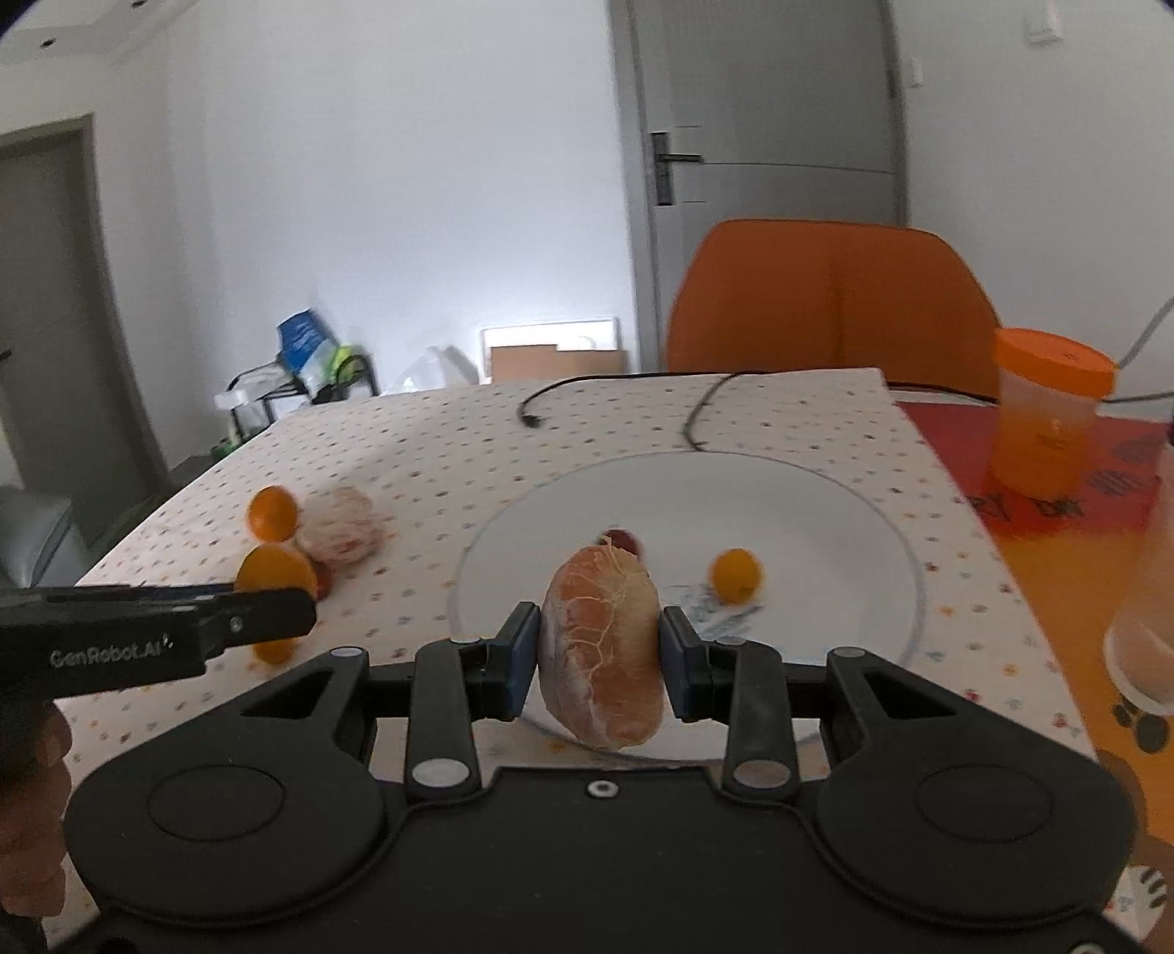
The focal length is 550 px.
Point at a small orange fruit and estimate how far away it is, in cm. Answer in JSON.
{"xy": [735, 574], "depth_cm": 25.2}
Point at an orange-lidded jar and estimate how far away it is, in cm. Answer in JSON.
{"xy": [1054, 382], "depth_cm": 26.5}
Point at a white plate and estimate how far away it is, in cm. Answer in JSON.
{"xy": [841, 571], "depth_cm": 24.8}
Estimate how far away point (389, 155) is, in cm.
153.9
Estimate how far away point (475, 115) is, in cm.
145.1
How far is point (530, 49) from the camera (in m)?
1.318
